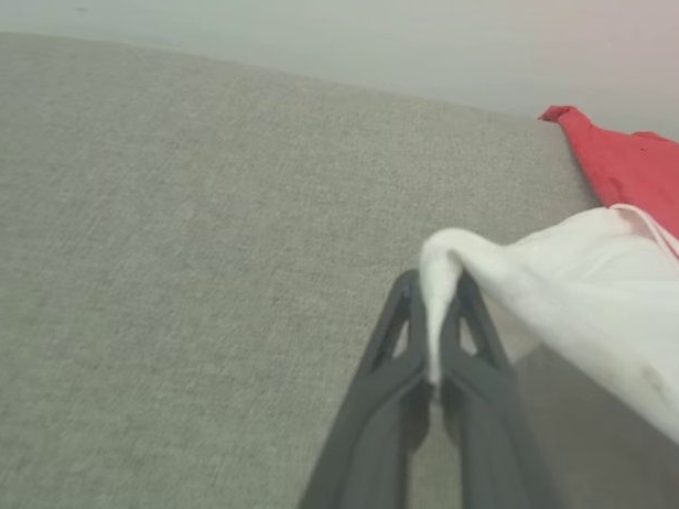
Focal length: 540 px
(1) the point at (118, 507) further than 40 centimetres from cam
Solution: no
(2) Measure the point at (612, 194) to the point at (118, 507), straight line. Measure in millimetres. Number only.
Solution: 260
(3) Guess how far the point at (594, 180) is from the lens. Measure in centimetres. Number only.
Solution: 29.1
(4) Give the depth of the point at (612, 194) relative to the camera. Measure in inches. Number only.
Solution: 10.9
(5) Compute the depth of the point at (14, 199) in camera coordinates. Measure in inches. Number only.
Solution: 10.1
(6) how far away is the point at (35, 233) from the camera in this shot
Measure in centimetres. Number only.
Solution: 24.3
